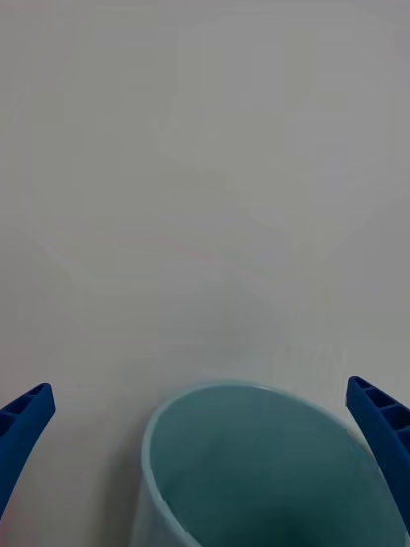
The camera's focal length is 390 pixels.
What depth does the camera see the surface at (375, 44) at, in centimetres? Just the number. 26.0
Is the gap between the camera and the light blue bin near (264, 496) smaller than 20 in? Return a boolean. true
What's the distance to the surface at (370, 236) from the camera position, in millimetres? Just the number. 315
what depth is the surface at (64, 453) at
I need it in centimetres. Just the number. 29.1
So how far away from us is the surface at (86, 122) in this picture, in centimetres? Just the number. 21.9
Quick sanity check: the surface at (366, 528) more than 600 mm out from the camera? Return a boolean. false
